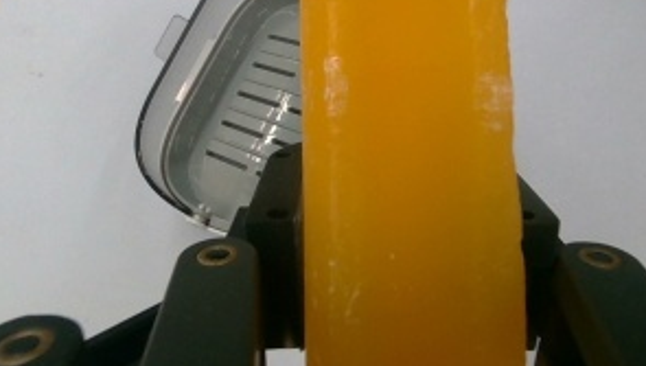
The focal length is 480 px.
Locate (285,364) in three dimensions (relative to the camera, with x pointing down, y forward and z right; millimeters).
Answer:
(89, 231, -18)

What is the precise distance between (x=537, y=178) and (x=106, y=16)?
261mm

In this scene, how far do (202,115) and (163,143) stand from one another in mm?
25

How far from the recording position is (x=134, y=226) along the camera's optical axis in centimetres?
25.8

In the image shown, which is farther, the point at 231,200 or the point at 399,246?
the point at 231,200

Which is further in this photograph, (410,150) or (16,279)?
(16,279)

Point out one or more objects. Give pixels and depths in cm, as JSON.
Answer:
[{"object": "little grey slotted dish", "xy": [215, 119], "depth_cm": 23.4}, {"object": "orange bar", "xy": [410, 204], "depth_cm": 7.4}]

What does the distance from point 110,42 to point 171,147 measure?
104mm

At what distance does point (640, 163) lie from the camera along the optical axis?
0.229m

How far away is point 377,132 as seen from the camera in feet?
0.246

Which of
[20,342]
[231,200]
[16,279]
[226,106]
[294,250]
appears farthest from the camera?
[16,279]

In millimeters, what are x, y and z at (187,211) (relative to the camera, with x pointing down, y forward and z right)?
(12, 202, -56)

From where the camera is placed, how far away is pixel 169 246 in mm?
253

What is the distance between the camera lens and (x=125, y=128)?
0.271m

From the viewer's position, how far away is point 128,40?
0.932 ft

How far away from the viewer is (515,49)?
0.822ft

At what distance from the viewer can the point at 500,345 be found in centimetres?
7.1

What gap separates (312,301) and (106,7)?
279 millimetres
